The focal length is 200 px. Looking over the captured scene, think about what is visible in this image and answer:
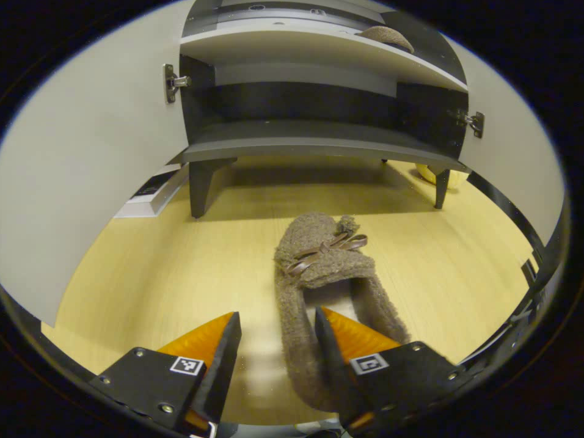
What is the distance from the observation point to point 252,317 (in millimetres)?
165

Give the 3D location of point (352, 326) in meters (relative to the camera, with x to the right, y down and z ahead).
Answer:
(0.041, 0.078, 0.105)

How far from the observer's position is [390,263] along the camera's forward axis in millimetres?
221

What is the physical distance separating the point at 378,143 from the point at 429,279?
8.81 inches

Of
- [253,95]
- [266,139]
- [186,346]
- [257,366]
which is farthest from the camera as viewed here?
[253,95]

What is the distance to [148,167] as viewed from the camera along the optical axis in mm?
134

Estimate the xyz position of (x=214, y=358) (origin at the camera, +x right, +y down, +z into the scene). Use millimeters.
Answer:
(-37, 81, 69)

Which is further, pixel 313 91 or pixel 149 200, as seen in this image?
pixel 313 91

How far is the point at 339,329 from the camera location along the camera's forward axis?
4.06 inches

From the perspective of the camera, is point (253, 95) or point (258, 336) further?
point (253, 95)

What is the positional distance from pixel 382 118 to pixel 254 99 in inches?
13.54

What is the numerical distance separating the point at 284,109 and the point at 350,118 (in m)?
0.175

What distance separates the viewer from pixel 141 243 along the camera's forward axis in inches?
9.04

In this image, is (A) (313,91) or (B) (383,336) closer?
(B) (383,336)

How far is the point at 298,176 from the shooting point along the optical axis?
38.3 centimetres

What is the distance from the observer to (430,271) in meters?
0.209

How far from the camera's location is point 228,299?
17.9 cm

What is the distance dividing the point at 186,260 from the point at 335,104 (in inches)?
19.47

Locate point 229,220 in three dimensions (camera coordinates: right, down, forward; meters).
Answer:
(-0.091, 0.003, 0.273)

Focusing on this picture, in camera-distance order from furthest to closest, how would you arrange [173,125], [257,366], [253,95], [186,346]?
[253,95], [173,125], [257,366], [186,346]

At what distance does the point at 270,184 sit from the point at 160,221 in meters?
0.211

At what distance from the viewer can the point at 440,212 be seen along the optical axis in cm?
32.2

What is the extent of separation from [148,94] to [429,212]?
1.545 feet
